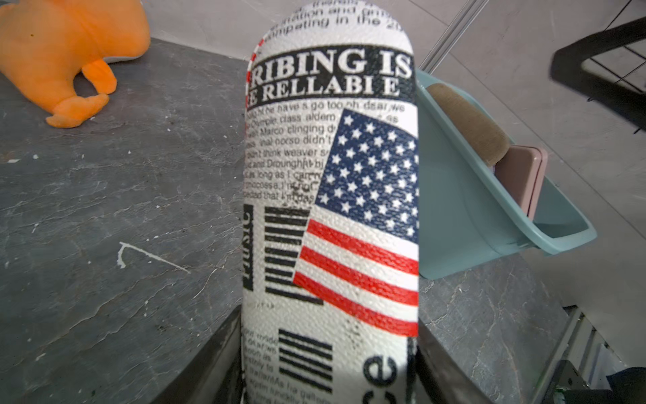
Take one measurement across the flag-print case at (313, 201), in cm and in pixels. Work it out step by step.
Actual size ≈ 5.5 cm
Opposite edges: (243, 201), (419, 201)
Size in the image = 419 - 243 = 176 px
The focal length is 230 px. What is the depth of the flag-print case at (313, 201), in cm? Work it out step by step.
Depth = focal length × actual size / size in the image = 230 × 5.5 / 176 = 7.2 cm
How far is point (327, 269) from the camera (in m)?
0.065
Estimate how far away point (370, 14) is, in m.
0.070
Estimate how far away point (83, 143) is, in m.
0.257
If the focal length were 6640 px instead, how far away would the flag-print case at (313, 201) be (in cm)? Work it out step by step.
Depth = focal length × actual size / size in the image = 6640 × 5.5 / 176 = 207.5 cm
